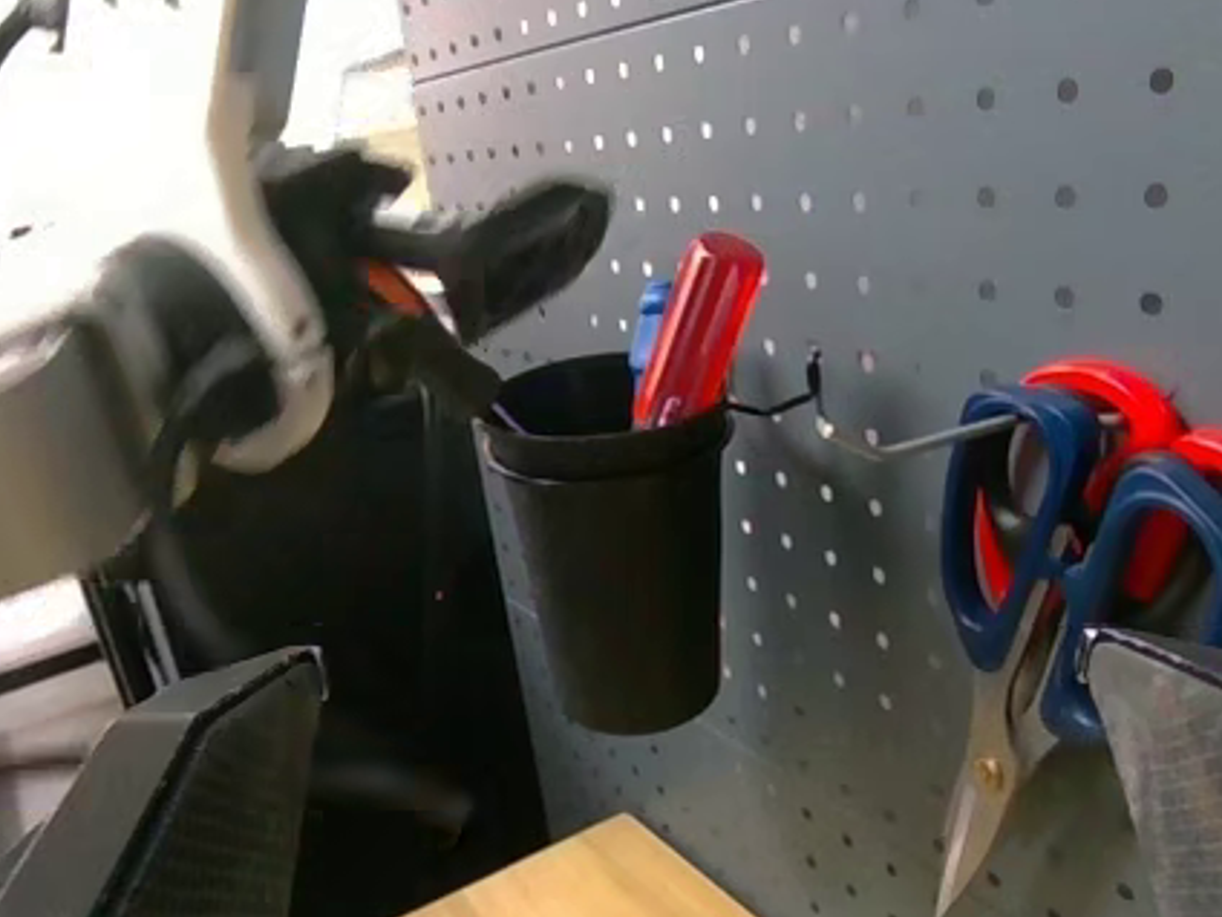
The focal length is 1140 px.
The real-world width of the red screwdriver is close to 2 centimetres.
Based on the photo, the length of the red screwdriver is estimated at 6 centimetres.
